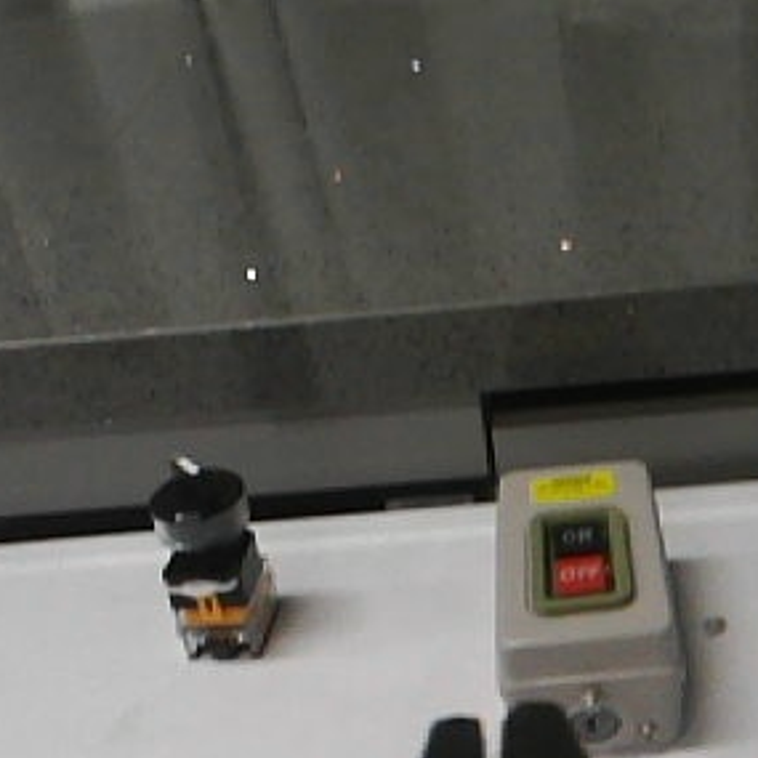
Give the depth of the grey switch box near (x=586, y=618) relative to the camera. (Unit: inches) 16.3 inches or so.
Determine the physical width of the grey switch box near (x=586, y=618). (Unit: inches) It's about 2.2 inches across.
